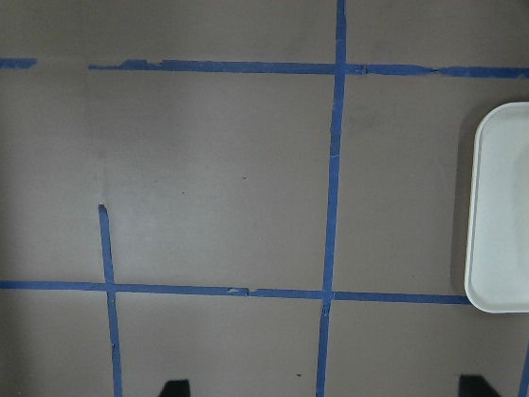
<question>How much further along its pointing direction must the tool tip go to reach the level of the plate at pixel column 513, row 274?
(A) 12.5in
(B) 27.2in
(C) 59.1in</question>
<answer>(A)</answer>
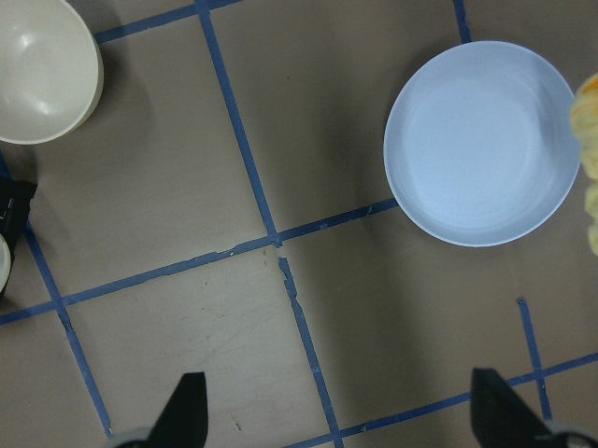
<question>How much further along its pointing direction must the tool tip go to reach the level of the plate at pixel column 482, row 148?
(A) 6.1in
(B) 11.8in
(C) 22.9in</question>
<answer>(B)</answer>
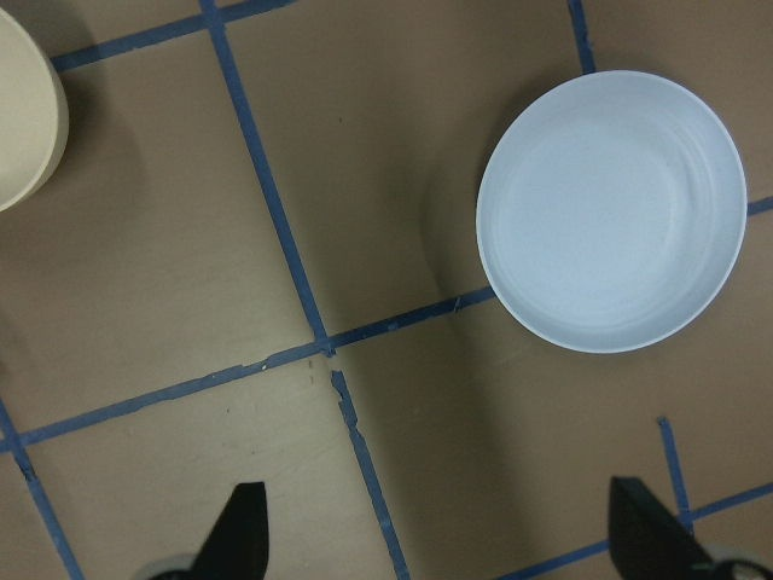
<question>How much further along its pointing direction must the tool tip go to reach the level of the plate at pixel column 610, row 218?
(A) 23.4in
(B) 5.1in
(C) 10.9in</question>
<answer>(C)</answer>
